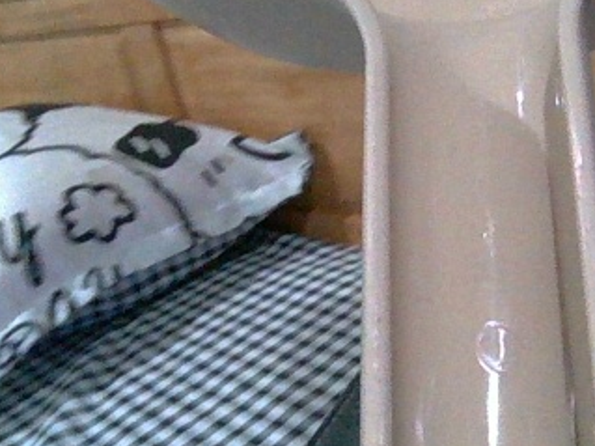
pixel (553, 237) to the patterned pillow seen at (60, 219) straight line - 681 mm
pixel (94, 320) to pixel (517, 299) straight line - 731 mm
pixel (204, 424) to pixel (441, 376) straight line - 528 mm
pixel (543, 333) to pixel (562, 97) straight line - 30 mm
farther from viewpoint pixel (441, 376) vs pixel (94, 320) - Pixel (94, 320)
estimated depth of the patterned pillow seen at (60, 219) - 730 mm
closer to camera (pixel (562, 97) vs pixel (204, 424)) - Pixel (562, 97)
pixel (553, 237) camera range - 96 mm
